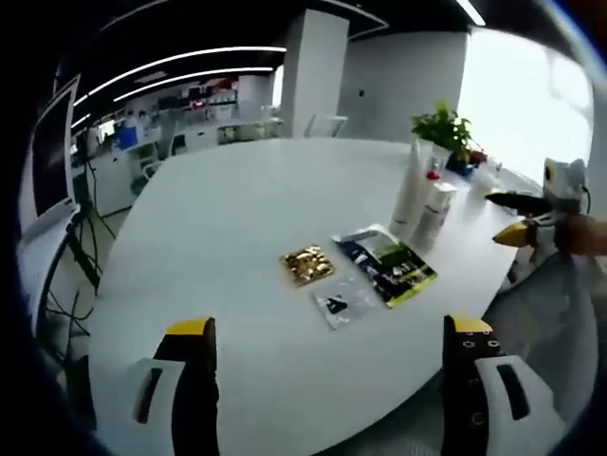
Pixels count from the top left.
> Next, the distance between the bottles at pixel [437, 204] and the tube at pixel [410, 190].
roughly 5.5 centimetres
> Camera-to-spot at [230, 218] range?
roughly 37.6 centimetres
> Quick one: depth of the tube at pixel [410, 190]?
roughly 32.1 centimetres
